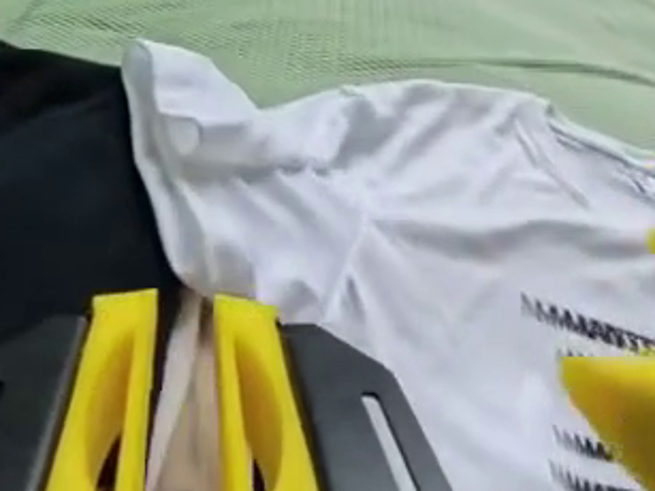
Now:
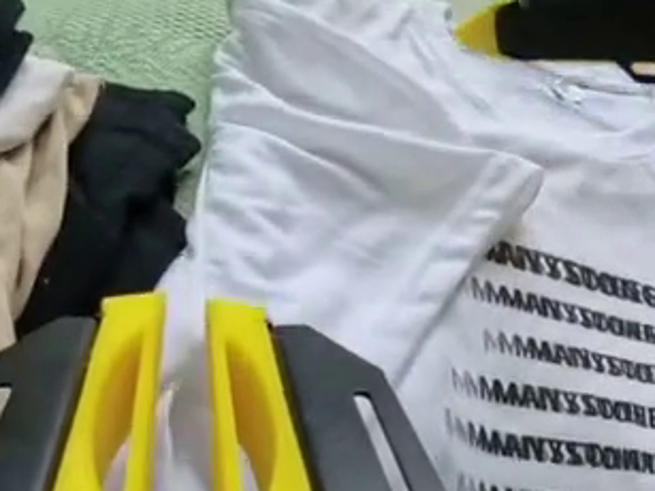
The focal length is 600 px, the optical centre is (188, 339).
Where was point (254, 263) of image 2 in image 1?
[404, 331]
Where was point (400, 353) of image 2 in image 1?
[514, 411]
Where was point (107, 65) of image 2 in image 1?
hidden
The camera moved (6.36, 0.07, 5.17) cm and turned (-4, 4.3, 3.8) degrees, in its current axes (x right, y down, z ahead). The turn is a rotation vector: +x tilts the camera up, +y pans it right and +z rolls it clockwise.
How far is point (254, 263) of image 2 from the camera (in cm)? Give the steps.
Match in image 1: (404, 331)
Lens distortion: too large to triangulate
Estimated depth ≈ 27.7 cm
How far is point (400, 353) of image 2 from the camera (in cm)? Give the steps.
Match in image 1: (514, 411)
Lens distortion: too large to triangulate
Estimated depth ≈ 28.1 cm
